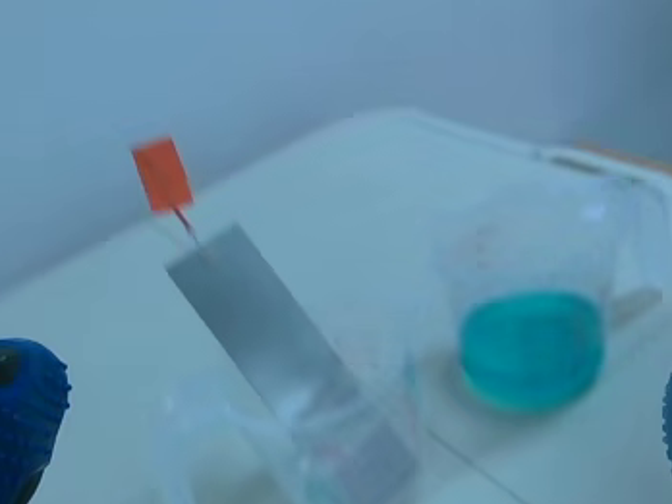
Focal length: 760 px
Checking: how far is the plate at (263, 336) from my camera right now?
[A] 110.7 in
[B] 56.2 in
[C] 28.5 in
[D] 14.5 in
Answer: [D]
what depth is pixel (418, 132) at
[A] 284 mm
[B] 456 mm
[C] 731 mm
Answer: [C]
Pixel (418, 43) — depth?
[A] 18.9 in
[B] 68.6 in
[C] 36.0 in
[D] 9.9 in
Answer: [C]
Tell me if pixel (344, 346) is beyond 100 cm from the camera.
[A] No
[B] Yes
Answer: [A]
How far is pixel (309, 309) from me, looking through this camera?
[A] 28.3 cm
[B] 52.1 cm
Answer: [B]
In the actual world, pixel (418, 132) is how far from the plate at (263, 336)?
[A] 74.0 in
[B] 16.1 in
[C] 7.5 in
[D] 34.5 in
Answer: [B]
